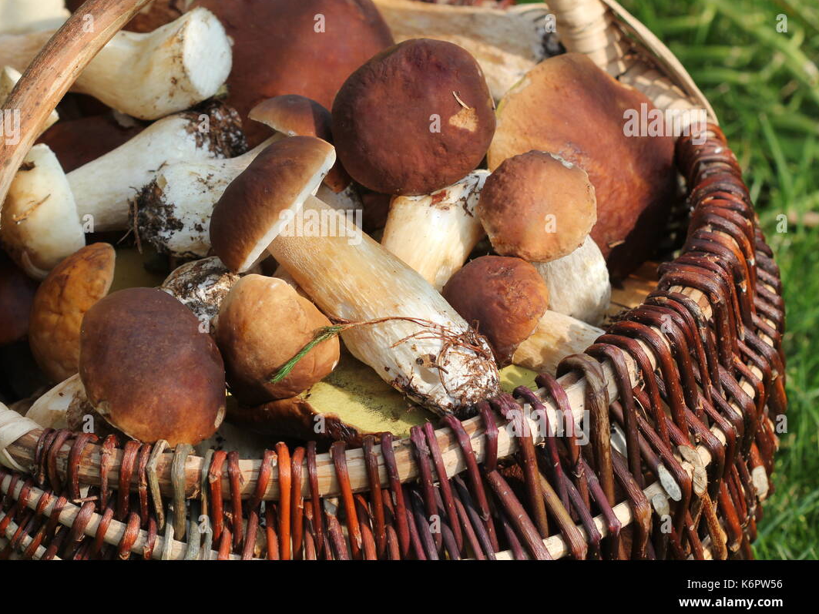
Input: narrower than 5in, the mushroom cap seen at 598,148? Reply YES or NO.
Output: YES
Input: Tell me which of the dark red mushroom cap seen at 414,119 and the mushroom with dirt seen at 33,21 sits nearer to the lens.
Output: the dark red mushroom cap
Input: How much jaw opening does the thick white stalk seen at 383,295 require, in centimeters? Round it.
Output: 4cm
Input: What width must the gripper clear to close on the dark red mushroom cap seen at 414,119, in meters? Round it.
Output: 0.06m
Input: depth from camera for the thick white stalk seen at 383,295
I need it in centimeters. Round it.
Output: 46cm
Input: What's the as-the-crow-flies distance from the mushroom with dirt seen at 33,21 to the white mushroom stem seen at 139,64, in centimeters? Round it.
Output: 8cm
